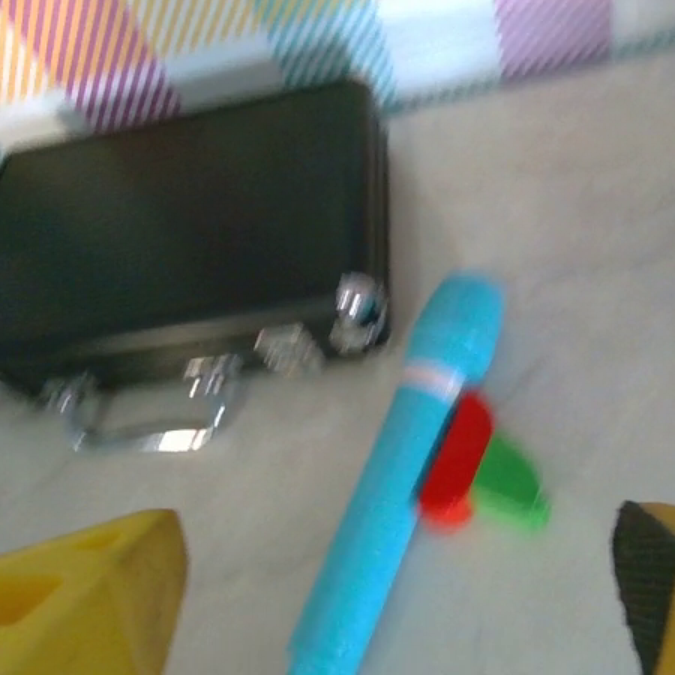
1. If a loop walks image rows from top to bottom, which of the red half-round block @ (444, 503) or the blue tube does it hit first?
the blue tube
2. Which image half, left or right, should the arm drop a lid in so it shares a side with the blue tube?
right
